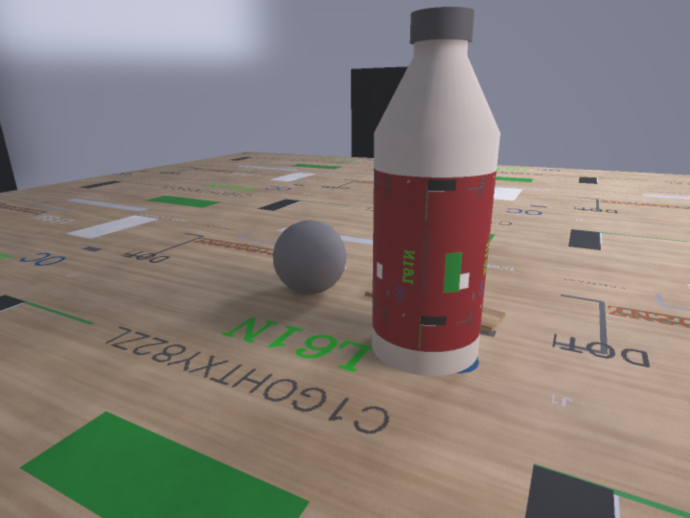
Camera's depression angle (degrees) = 20 deg
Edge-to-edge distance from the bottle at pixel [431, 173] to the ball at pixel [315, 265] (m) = 0.053 m
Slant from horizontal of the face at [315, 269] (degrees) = 89 deg
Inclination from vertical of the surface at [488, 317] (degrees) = 90 deg
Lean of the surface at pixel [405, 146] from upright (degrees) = 0 deg
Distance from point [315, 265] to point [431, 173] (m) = 0.134 m
